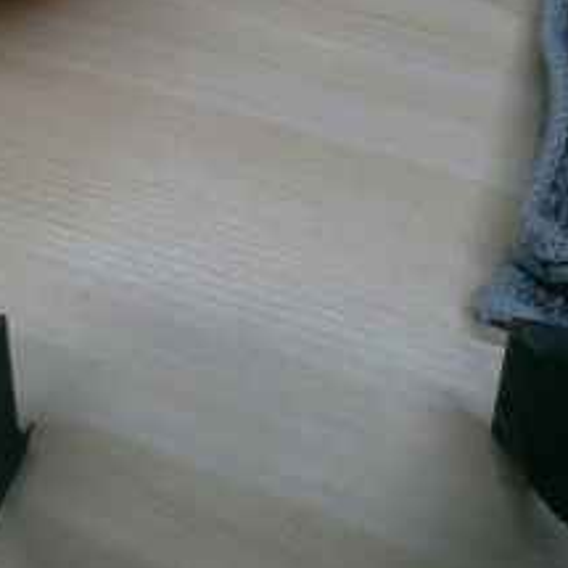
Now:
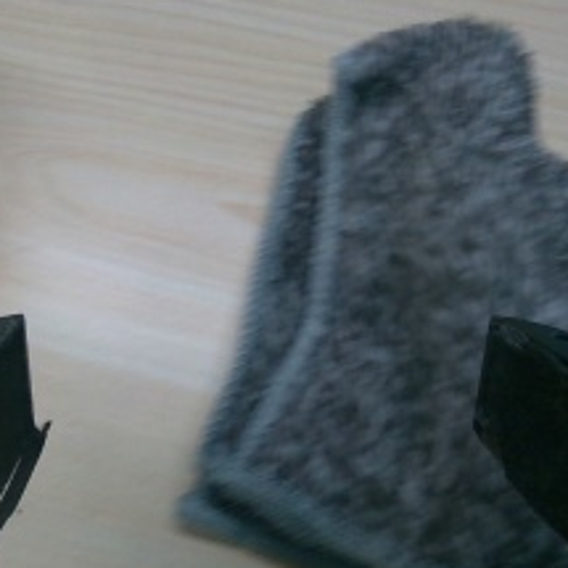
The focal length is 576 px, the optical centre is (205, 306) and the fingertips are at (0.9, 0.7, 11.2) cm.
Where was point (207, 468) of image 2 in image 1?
[533, 246]
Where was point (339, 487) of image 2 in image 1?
out of view
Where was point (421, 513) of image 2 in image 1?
out of view
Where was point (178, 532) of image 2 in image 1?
[479, 331]
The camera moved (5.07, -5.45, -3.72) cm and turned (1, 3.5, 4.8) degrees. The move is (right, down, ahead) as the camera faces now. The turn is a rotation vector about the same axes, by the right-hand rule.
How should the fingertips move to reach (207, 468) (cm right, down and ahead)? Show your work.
Match in image 1: (533, 246)
Lens distortion: small
With the camera's turn undone = (533, 246) rotated by (-1, -3.5, -4.8) degrees = (482, 233)
Disparity in x = 482 − 207 = 275 px
Pixels from centre = 482 − 205 = 277 px
Depth = (focal length × move right − pixels from centre × move ahead) ÷ disparity = (576 × 5.07 − 277 × (-3.72)) ÷ 275 = (2920.32 − (-1030.44)) ÷ 275 = 3950.76 ÷ 275 = 14.4 cm
Right of the camera = (x − centre x) × depth ÷ focal length = (207 − 205) × 14.4 ÷ 576 = 0.1 cm
Down from the camera = (y − centre y) × depth ÷ focal length = (468 − 306) × 14.4 ÷ 576 = 4.1 cm
From the fingertips = (right, down, depth) − fingertips = (0.1, 4.1, 14.4) − (0.9, 0.7, 11.2) = (-0.8, 3.4, 3.2) cm
Between the fingers? no
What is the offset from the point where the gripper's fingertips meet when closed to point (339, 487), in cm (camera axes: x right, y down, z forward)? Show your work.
Match in image 1: out of view, so can't triangulate
Estimated depth ≈ 13.5 cm
Right of the camera = (x − centre x) × depth ÷ focal length = (339 − 205) × 13.5 ÷ 576 = 3.1 cm
Down from the camera = (y − centre y) × depth ÷ focal length = (487 − 306) × 13.5 ÷ 576 = 4.2 cm
From the fingertips = (right, down, depth) − fingertips = (3.1, 4.2, 13.5) − (0.9, 0.7, 11.2) = (2.2, 3.5, 2.3) cm
Between the fingers? no
